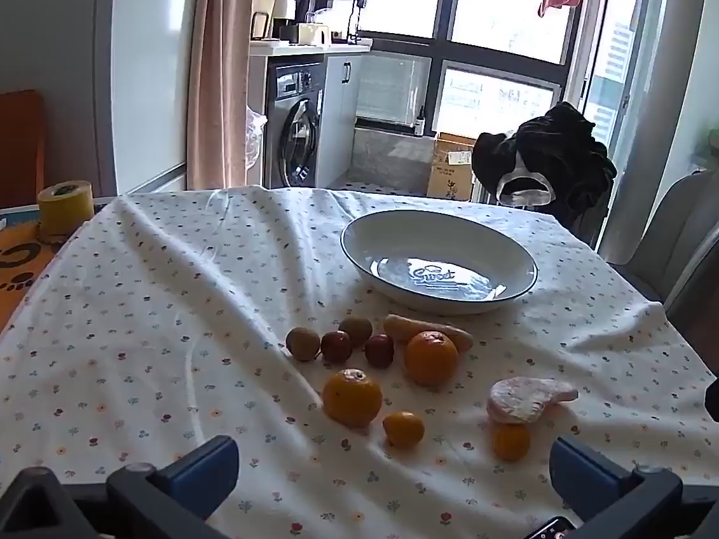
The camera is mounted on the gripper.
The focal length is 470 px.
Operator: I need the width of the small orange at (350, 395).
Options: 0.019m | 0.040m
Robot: 0.040m
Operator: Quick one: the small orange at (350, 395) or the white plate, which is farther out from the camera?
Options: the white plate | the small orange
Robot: the white plate
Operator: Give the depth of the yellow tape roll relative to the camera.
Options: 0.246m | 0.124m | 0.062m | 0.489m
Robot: 0.489m
